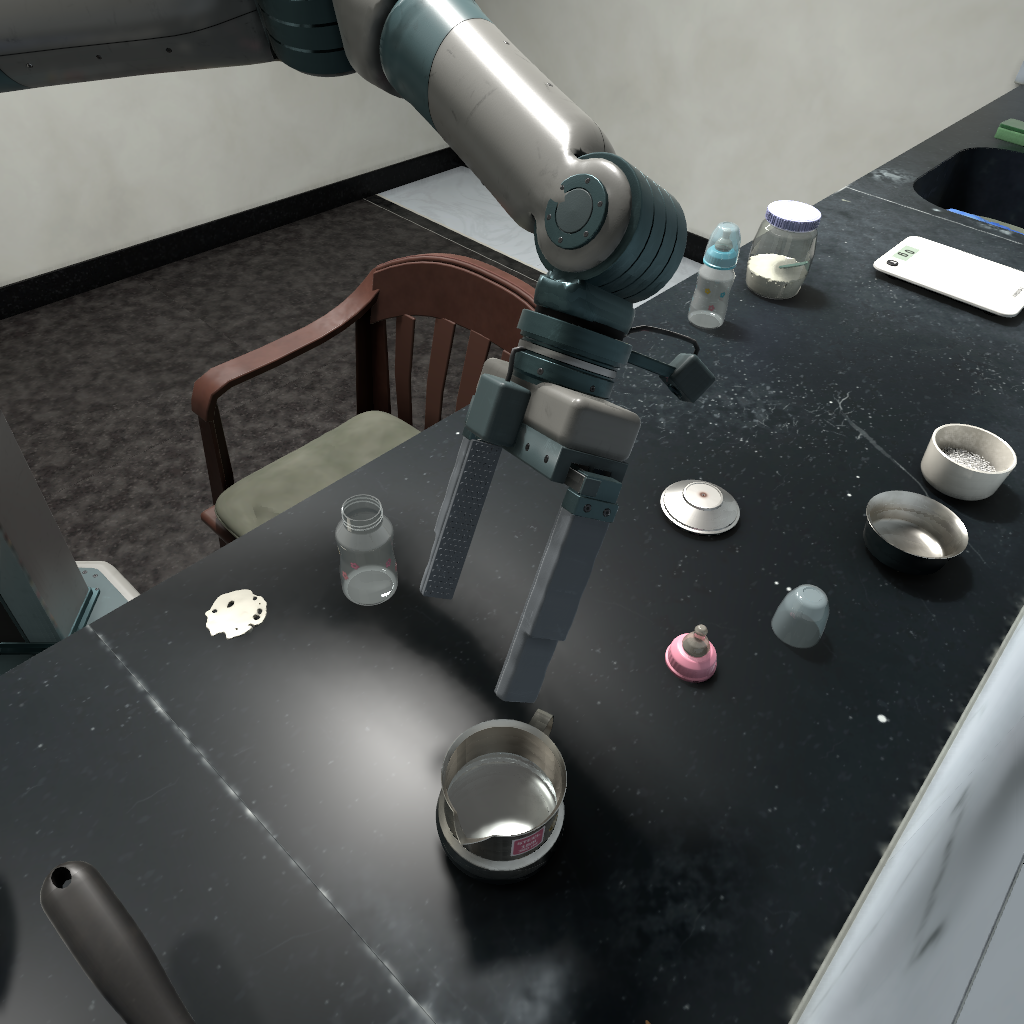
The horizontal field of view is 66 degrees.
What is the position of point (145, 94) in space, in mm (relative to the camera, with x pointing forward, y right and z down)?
(2512, -1176, -1339)

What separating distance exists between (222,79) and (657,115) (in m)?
1.544

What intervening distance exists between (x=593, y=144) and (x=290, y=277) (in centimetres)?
259.2

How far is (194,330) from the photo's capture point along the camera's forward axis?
2.534 meters

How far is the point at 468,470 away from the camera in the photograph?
21.55 inches

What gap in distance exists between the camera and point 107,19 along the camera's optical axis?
56.2cm

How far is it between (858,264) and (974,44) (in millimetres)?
1447

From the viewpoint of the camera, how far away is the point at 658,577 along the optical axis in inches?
29.71

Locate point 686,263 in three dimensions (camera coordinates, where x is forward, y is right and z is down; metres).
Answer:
(3.067, 0.684, -0.973)

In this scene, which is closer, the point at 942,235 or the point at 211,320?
the point at 942,235

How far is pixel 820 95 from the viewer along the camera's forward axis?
8.176 ft

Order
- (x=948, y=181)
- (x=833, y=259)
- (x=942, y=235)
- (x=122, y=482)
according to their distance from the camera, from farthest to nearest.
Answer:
(x=122, y=482) > (x=948, y=181) > (x=942, y=235) > (x=833, y=259)

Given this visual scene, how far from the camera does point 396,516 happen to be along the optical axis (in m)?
0.796

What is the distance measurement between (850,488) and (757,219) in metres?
2.283

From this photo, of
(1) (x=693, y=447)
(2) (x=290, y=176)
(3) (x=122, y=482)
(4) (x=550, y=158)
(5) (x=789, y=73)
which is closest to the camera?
(4) (x=550, y=158)

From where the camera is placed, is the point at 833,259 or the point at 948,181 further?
the point at 948,181

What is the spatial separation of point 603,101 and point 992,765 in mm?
3126

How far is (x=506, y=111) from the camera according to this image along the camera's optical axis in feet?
1.522

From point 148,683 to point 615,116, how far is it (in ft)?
9.805

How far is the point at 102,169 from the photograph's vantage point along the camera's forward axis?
99.52 inches

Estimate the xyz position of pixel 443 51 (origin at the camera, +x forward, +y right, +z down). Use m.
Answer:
(0.496, -0.043, -0.292)

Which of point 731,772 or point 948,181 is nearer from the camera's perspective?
point 731,772

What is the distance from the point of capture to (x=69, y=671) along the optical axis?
645 millimetres
